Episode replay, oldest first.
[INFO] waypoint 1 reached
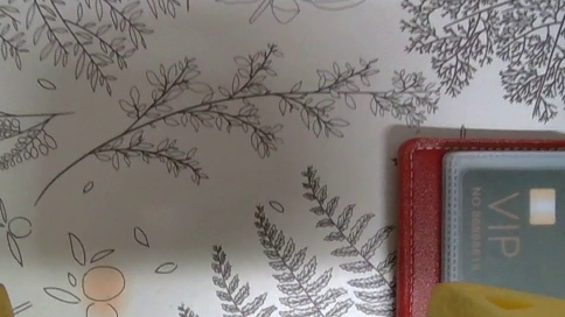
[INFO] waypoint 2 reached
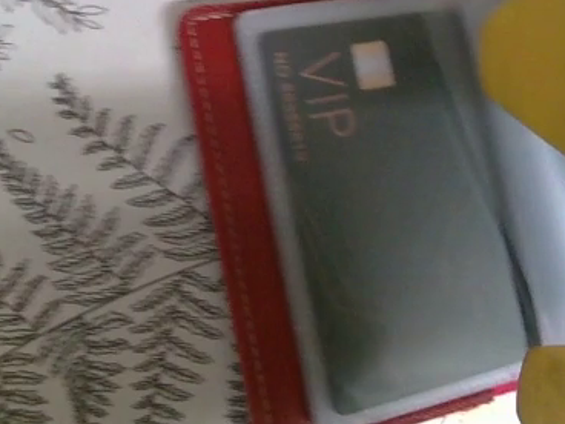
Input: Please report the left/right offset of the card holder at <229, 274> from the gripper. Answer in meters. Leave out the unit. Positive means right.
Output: -0.008
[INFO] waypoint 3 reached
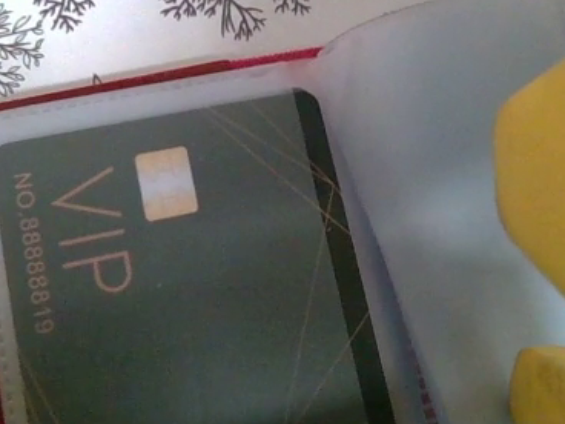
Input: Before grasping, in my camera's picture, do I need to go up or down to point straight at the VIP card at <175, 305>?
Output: up
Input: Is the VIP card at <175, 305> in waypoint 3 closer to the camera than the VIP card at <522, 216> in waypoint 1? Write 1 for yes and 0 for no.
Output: 1
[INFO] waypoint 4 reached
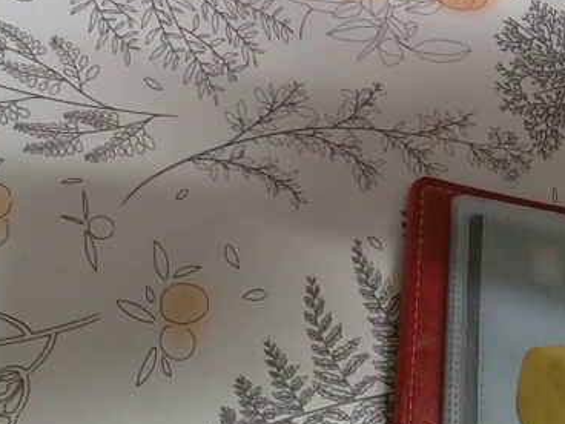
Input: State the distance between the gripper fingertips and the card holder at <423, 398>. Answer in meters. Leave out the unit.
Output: 0.087
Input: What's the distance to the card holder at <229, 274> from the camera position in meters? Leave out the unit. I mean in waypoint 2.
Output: 0.134
